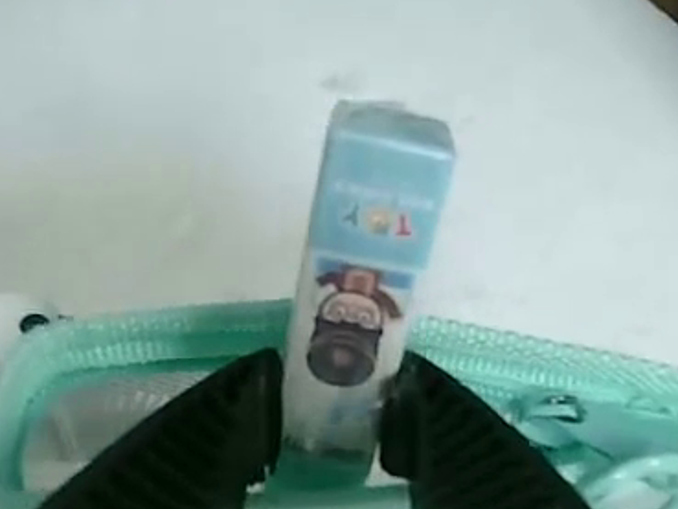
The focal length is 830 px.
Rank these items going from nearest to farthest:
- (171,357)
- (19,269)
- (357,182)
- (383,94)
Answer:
(357,182) → (171,357) → (19,269) → (383,94)

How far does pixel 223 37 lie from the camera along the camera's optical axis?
0.448 m

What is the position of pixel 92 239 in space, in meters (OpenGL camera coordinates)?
(-0.111, 0.007, -0.376)

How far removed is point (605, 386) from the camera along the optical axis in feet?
0.560

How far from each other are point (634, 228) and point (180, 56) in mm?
251

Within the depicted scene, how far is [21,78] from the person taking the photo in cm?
41.9

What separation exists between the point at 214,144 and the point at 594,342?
20.6 centimetres

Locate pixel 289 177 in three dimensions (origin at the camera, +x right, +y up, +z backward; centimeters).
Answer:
(-2.4, 3.8, -40.7)

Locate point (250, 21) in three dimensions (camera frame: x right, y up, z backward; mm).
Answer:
(-49, 129, -457)

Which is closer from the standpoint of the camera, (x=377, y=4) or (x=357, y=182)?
(x=357, y=182)

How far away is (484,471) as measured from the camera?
0.349ft

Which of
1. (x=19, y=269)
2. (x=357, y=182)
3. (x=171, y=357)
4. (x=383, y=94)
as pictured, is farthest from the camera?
(x=383, y=94)

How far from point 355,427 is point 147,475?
4.3 cm

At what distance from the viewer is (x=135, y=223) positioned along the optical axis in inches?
15.11

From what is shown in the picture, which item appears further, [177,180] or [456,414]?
[177,180]

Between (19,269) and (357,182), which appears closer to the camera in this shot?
(357,182)

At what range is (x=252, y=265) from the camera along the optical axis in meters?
0.379

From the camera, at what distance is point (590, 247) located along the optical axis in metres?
0.406

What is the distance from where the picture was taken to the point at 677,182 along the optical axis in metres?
0.433

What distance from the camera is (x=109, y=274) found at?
1.209ft

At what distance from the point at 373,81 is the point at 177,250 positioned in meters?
0.146

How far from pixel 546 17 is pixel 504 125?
0.091 m

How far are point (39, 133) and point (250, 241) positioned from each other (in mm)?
117
